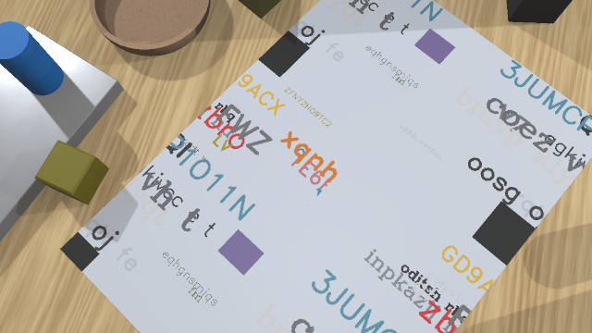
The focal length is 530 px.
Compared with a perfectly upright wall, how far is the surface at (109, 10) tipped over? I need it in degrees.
88°

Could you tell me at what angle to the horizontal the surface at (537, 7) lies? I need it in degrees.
90°

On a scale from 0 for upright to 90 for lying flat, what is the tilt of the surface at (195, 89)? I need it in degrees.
90°

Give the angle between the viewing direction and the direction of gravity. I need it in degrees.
18°

